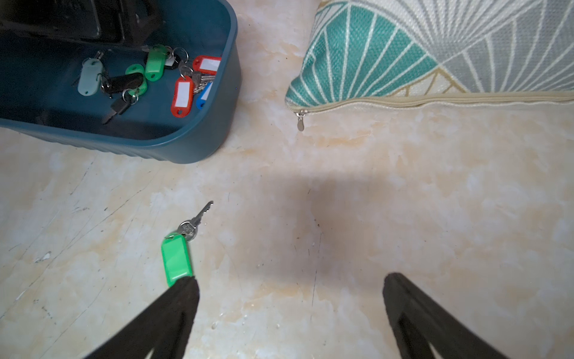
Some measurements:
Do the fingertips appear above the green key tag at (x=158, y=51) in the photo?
no
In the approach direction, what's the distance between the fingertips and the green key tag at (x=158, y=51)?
approx. 23.3 centimetres
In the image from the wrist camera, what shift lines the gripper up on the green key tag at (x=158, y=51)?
left 17.0 centimetres / up 10.7 centimetres
